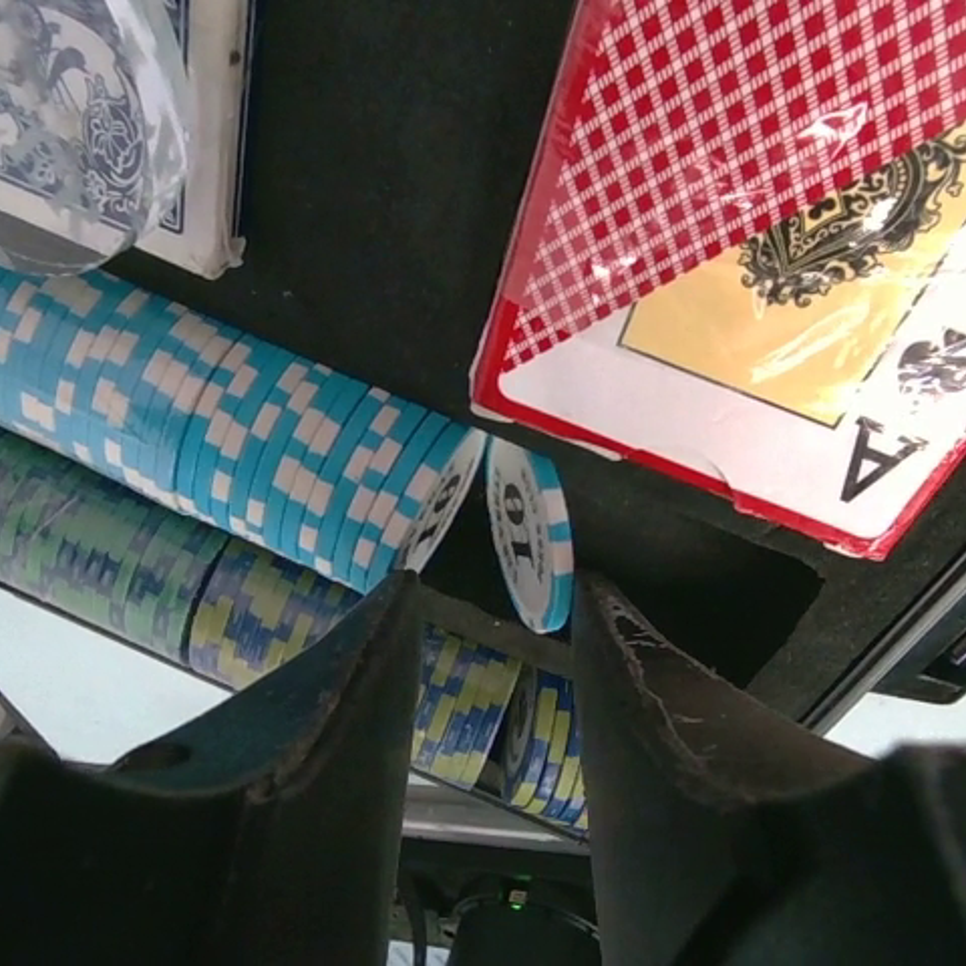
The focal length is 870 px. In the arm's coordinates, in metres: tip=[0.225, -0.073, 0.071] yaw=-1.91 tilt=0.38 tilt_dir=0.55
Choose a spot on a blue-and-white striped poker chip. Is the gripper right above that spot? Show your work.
Blue-and-white striped poker chip: at (528, 498)
Where the gripper would land: (505, 557)
Offset right in the picture ≈ 0.004 m
Offset up in the picture ≈ 0.016 m
Picture right, in the arm's axes = (cos(yaw), sin(yaw)) = (cos(-1.91), sin(-1.91)) = (-0.333, -0.943)
Picture up, in the arm's axes = (-sin(yaw), cos(yaw)) = (0.943, -0.333)
Move = offset right * picture right + offset up * picture up = 0.004 * (-0.333, -0.943) + 0.016 * (0.943, -0.333) = (0.014, -0.009) m
New position = tip + move = (0.225, -0.073) + (0.014, -0.009) = (0.239, -0.082) m
Length of the move = sqrt(0.014^2 + (-0.009)^2) = 0.017 m
Lined up (within 0.02 m)? 0.017 < 0.02, so yes
